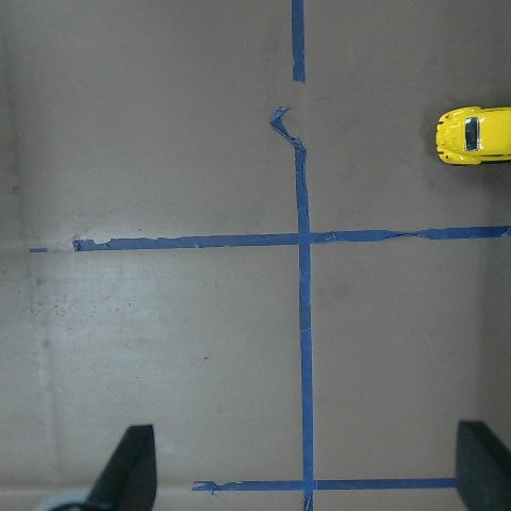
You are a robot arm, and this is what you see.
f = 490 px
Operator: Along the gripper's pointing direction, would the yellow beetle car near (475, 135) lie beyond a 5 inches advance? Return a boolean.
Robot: true
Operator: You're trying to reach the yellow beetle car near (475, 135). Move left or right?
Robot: right
